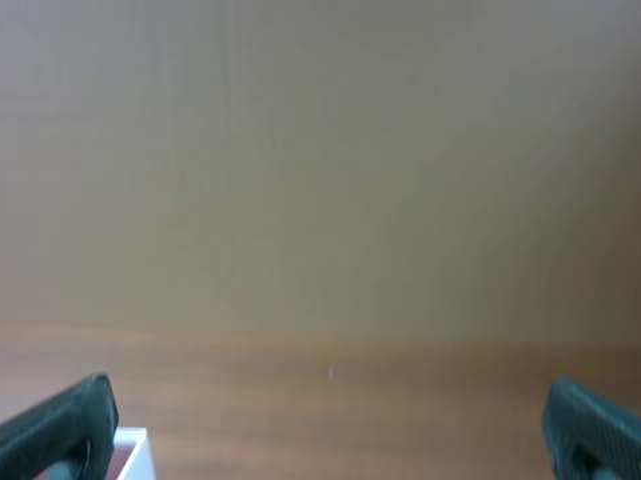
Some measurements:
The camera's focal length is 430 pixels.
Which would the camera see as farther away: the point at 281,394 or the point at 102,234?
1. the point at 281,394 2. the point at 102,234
2
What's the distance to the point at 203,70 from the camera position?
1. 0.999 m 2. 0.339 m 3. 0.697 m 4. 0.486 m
4
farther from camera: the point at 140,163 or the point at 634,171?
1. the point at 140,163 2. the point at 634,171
1
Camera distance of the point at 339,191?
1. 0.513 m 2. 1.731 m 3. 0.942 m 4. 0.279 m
1
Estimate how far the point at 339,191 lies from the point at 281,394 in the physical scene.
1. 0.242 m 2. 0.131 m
1
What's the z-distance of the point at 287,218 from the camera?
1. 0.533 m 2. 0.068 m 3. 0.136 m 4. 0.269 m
1
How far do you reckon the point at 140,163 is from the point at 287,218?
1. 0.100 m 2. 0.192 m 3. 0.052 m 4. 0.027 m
2
